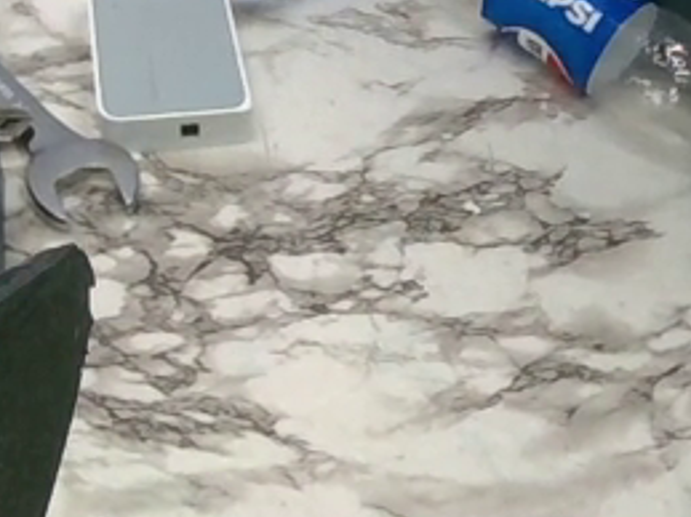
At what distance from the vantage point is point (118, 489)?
0.394m

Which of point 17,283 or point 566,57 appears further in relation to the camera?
point 566,57

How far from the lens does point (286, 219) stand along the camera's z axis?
47.7cm

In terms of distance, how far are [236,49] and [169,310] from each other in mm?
144

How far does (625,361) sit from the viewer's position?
446 millimetres

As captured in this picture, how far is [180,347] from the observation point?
0.432 metres

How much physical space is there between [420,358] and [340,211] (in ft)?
0.277

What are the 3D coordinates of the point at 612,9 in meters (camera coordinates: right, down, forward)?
(0.133, -0.125, 0.505)

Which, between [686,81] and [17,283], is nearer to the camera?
[17,283]

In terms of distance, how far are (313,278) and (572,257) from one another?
120 millimetres

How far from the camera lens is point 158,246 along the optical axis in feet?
1.518

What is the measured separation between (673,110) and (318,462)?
0.812ft

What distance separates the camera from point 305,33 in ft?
1.836

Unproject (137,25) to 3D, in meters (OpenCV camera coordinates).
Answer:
(-0.102, -0.116, 0.518)

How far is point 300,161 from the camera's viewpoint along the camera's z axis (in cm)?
50.1

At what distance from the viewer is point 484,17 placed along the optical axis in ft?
1.819

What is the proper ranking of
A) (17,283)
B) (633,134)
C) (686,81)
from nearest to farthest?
(17,283)
(686,81)
(633,134)

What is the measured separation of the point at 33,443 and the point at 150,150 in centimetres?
37.0

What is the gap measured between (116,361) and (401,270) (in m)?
0.125

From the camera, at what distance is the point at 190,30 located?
20.45 inches

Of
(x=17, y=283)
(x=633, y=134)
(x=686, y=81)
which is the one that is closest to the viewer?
(x=17, y=283)

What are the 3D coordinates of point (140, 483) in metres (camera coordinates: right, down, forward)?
(-0.073, 0.080, 0.396)
